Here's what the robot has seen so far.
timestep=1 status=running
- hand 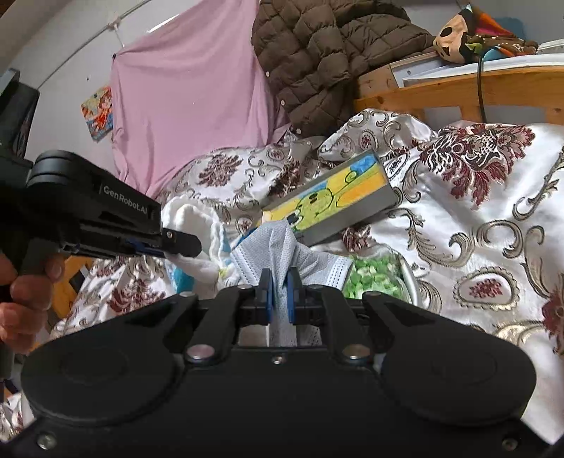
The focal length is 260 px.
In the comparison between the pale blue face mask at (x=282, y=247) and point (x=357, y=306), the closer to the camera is point (x=357, y=306).
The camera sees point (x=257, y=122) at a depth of 122.4 cm.
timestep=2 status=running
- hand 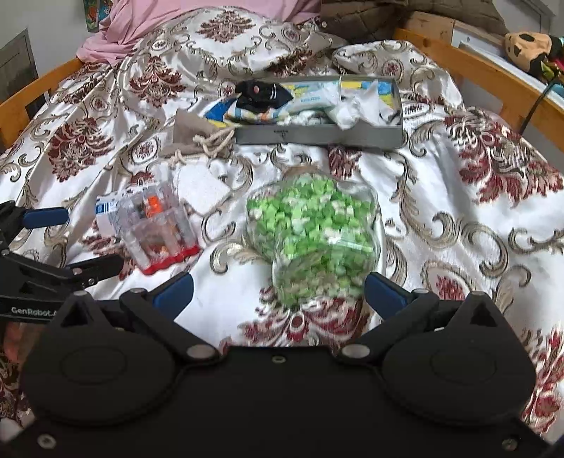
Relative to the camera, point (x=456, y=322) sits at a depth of 6.2 cm.
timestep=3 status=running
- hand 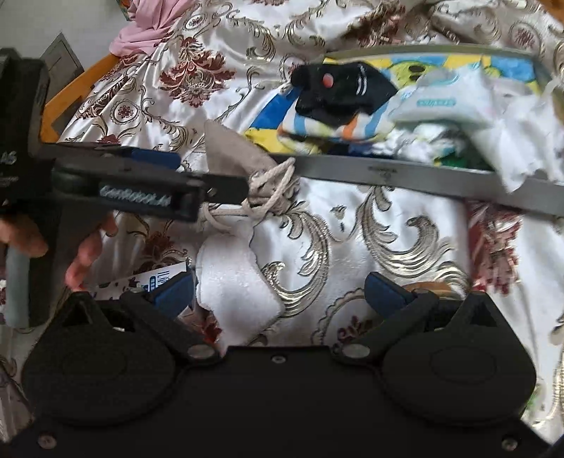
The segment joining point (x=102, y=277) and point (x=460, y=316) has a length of 31.8 cm.
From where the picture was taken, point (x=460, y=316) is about 6.4 cm away.
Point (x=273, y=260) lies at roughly 20.9 cm from the camera.
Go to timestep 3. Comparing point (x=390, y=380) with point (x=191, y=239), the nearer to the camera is point (x=390, y=380).
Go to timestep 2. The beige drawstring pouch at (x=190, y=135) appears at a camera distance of 47.5 cm.
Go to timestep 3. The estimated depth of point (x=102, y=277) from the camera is 24.4 cm.
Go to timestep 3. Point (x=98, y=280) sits 24.0 cm from the camera.
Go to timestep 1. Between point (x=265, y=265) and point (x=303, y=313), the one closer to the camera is point (x=303, y=313).
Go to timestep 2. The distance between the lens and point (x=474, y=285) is 22.1 cm.
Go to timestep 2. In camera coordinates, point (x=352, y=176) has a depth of 37.2 cm.
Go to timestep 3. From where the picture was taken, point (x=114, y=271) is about 25.0 cm away.
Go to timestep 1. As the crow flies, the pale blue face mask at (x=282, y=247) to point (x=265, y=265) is 1.5 cm.
